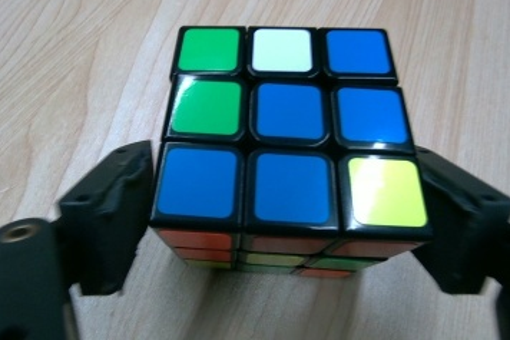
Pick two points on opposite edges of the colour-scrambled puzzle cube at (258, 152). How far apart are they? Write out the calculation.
Physical size ≈ 5.7 cm
Edge pixels: (162, 152), (414, 152)
Apparent size = 414 - 162 = 252 px
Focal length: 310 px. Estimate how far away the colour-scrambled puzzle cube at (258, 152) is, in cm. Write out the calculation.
Depth = focal length * physical size / apparent size = 310 * 5.7 / 252 = 7.0 cm
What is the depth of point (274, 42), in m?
0.084
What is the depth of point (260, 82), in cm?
7.8
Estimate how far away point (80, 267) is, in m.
0.068
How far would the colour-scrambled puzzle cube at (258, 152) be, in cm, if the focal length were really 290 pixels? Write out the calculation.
Depth = focal length * physical size / apparent size = 290 * 5.7 / 252 = 6.6 cm
